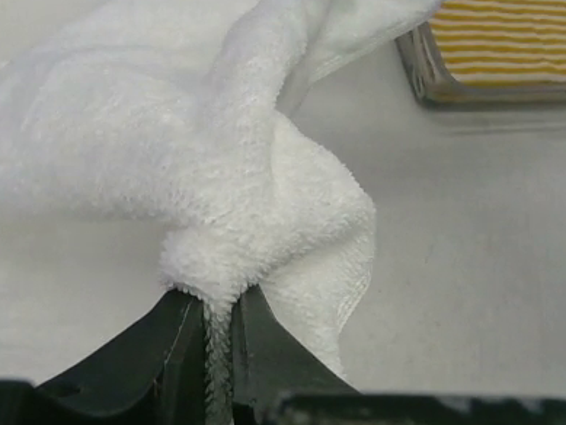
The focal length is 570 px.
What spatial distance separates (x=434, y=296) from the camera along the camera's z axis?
2.055 feet

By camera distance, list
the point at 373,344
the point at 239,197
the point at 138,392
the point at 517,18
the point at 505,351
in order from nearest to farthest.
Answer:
1. the point at 138,392
2. the point at 239,197
3. the point at 373,344
4. the point at 505,351
5. the point at 517,18

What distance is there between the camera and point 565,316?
2.208 ft

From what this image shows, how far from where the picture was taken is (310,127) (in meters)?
0.662

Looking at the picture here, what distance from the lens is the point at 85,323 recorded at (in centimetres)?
49.6

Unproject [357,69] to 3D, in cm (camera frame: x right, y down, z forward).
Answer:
(9.1, -17.7, 71.8)

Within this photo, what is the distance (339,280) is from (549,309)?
23.49 inches

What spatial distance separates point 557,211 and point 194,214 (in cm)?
69.7

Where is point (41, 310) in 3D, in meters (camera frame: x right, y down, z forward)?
(-0.213, 0.087, 0.488)

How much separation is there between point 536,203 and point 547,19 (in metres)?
0.259

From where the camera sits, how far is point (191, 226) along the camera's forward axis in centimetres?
13.5

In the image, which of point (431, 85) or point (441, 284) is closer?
point (441, 284)

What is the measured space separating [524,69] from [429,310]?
0.342 meters

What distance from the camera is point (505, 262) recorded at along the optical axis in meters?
0.675

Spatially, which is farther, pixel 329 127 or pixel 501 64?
pixel 501 64

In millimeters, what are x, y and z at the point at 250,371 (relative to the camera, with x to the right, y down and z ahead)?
(-5, 23, 81)

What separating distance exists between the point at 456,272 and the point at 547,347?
129 mm

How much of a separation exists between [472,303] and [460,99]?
0.251m

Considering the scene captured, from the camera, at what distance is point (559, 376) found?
639 mm

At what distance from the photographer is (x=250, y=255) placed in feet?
0.432

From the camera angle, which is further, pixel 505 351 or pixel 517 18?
pixel 517 18

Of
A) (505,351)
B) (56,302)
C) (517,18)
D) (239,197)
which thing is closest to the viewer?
(239,197)

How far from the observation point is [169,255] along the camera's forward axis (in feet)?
0.417
